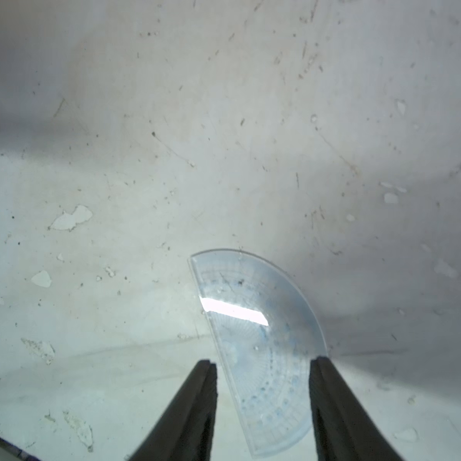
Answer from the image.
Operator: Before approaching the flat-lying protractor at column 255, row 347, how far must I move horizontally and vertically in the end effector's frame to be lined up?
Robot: 0.4 centimeters to the left and 2.6 centimeters down
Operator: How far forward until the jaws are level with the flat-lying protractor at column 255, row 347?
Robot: ~3.2 centimeters
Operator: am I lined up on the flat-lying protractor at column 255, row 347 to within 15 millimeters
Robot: no
